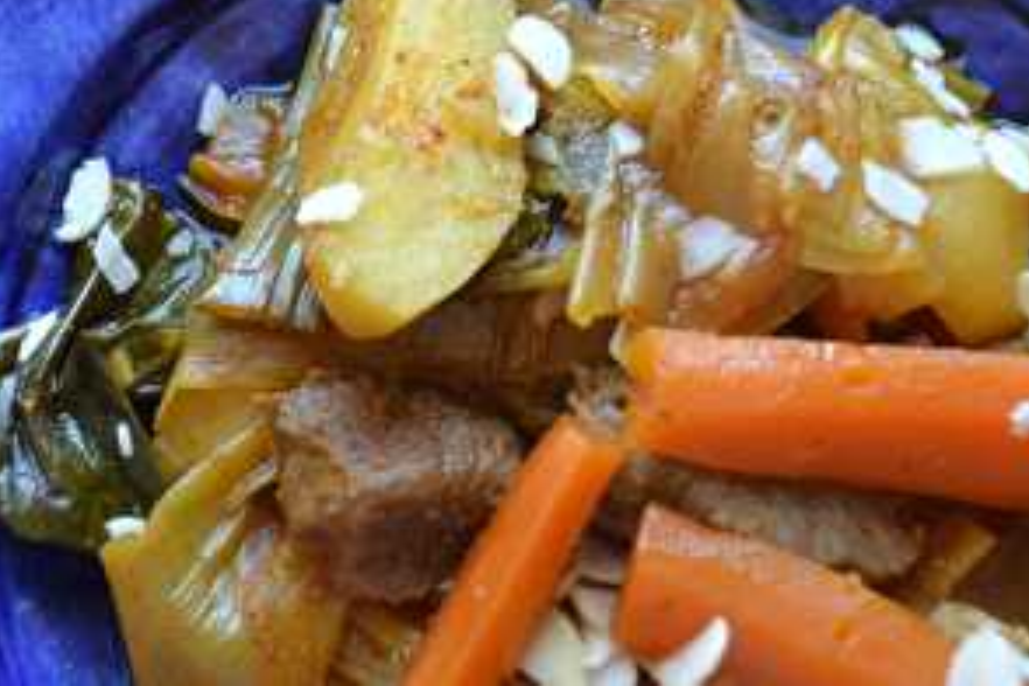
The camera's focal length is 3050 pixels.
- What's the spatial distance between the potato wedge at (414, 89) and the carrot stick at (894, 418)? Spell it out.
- Nine centimetres.
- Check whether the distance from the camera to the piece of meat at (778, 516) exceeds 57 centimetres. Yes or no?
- No.
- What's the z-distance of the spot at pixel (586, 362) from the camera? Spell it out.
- Forty-seven centimetres.
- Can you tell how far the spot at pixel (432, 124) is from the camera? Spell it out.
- Forty-six centimetres.
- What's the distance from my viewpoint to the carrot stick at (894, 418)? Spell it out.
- Forty-five centimetres.
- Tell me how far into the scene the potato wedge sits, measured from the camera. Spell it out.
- Forty-six centimetres.
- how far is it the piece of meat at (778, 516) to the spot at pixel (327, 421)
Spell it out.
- Seven centimetres.
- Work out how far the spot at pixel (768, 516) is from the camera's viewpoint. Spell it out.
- Forty-five centimetres.
